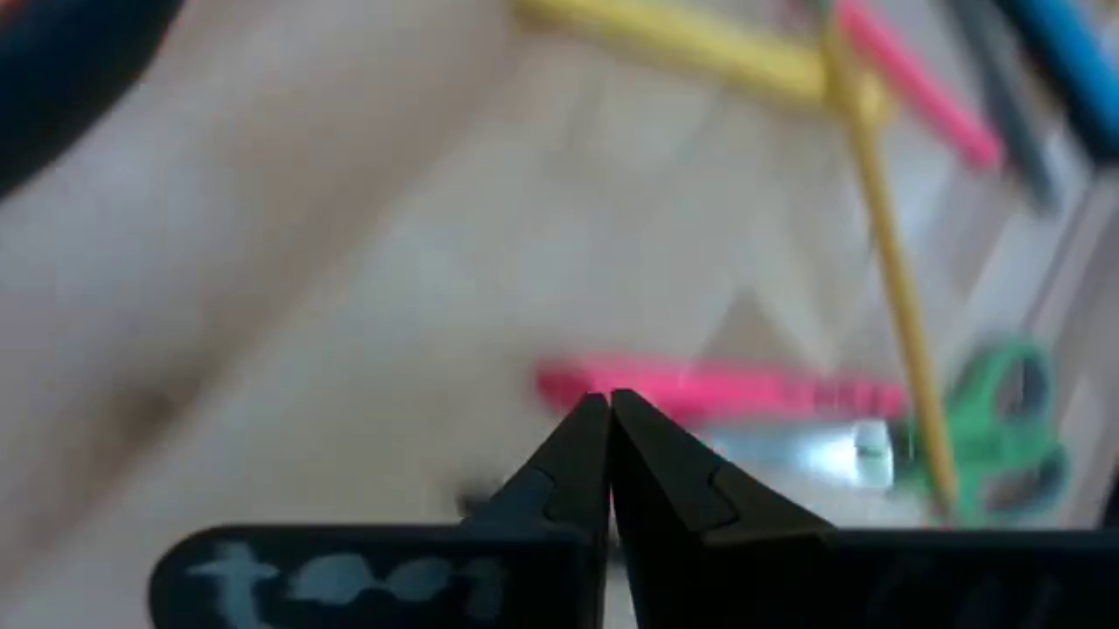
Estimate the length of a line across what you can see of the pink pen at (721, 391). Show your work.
Real size ≈ 1.8 cm
Opposite edges: (720, 423), (723, 362)
Apparent size = √((723 − 720)² + (423 − 362)²) = 61 px
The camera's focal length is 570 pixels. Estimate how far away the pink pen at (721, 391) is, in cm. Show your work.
Distance = focal length × real size / apparent size = 570 × 1.8 / 61 = 16.8 cm
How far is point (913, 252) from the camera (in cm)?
20.8
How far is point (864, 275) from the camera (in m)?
0.196
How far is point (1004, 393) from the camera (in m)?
0.224
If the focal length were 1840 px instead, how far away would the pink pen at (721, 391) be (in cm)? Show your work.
Distance = focal length × real size / apparent size = 1840 × 1.8 / 61 = 54.3 cm
